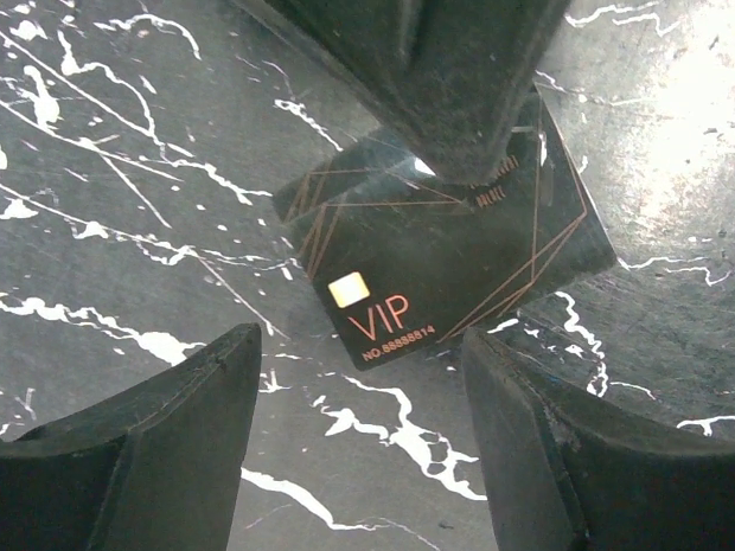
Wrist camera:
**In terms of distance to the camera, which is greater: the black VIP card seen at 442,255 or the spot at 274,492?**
The spot at 274,492 is deeper.

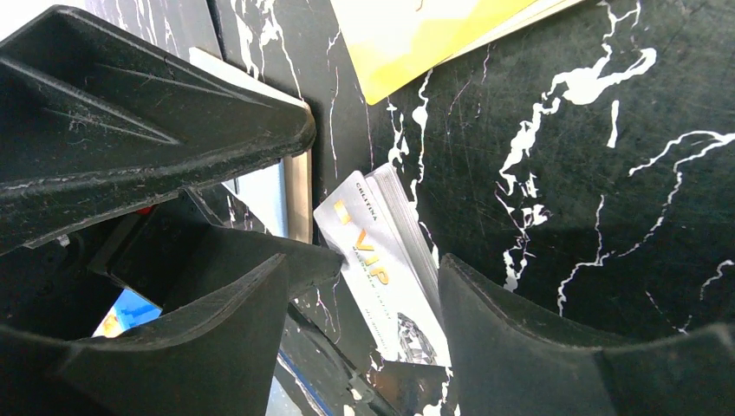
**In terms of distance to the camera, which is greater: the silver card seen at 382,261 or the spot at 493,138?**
The silver card seen at 382,261 is deeper.

